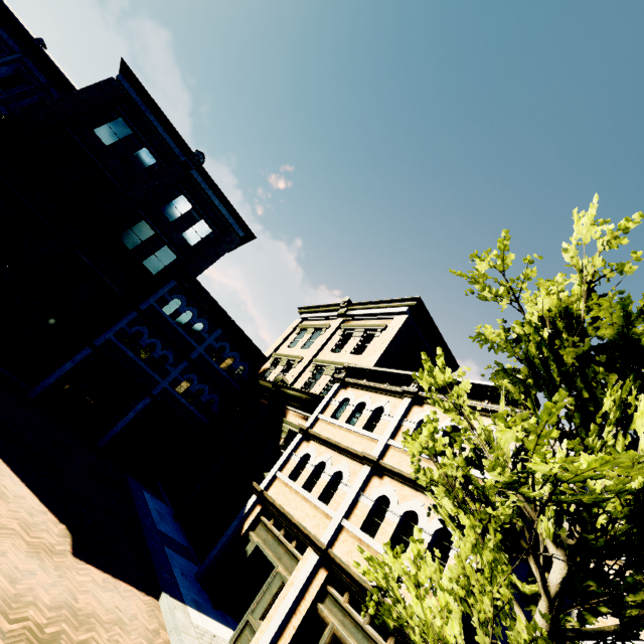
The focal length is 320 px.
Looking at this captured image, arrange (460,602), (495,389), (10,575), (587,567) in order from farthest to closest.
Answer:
1. (495,389)
2. (10,575)
3. (460,602)
4. (587,567)

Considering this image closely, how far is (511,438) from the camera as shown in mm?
3609

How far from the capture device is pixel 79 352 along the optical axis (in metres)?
16.4

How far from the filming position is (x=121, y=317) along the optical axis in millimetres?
18250

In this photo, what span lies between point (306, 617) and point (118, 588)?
4662 millimetres

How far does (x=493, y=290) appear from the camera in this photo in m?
6.13

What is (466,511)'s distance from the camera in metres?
5.39

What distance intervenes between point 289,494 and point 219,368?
1111 cm

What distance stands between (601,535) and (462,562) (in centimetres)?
179

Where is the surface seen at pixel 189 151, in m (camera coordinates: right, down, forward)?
(-8.21, -10.59, 19.98)

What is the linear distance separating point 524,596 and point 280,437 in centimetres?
1165

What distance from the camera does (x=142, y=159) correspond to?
19031 mm

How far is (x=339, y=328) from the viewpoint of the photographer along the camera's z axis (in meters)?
20.5

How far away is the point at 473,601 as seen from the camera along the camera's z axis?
170 inches

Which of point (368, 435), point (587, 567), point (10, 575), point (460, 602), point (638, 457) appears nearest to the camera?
point (638, 457)

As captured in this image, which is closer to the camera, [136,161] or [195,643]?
[195,643]

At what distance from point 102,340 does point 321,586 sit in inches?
612

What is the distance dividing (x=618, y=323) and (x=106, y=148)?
23.1 metres

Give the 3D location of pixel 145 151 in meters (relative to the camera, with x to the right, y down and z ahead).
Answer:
(-10.50, -10.14, 19.14)

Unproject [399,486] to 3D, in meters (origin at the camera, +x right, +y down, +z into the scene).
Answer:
(2.28, 4.81, 9.42)

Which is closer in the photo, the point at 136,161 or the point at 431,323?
the point at 431,323

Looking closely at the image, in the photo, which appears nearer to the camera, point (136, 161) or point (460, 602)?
point (460, 602)

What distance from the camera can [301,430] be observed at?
13.7 meters
